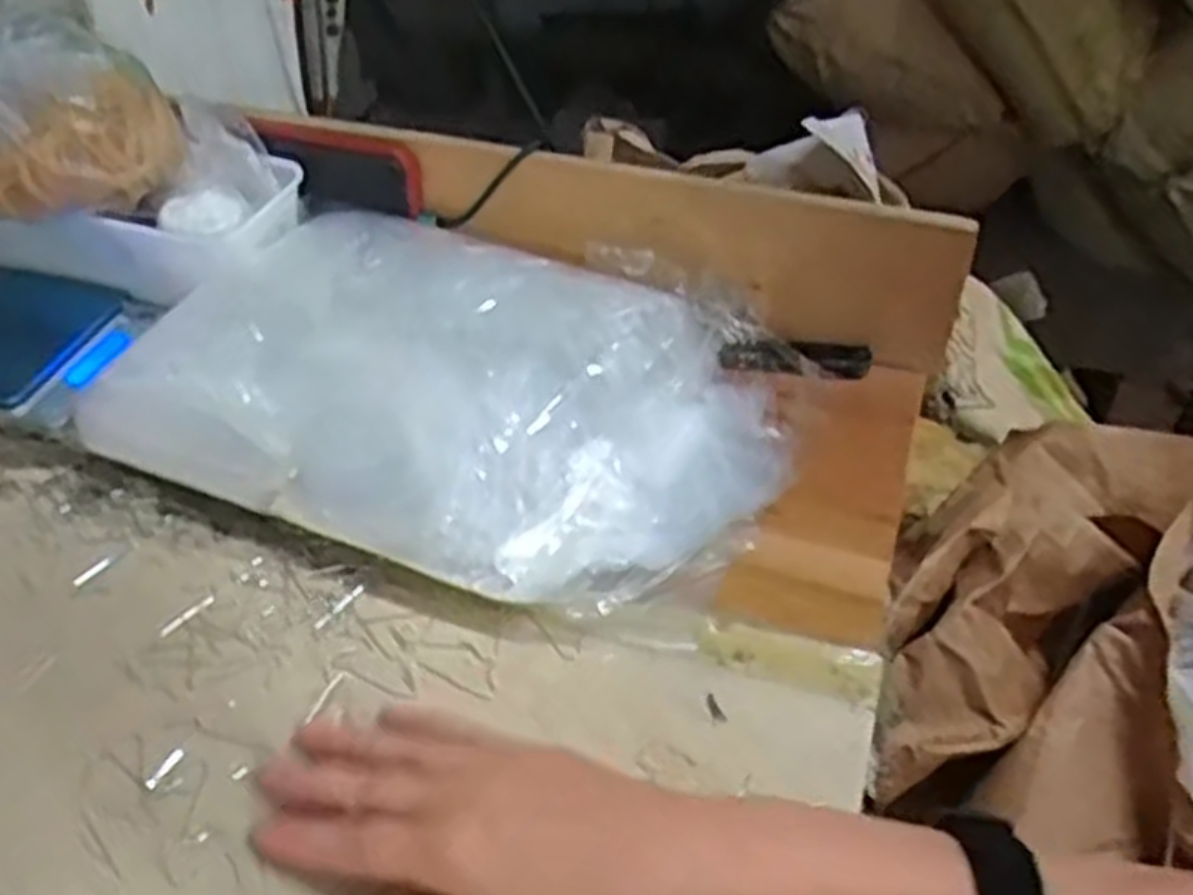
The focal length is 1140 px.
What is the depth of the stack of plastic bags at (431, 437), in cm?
54.3
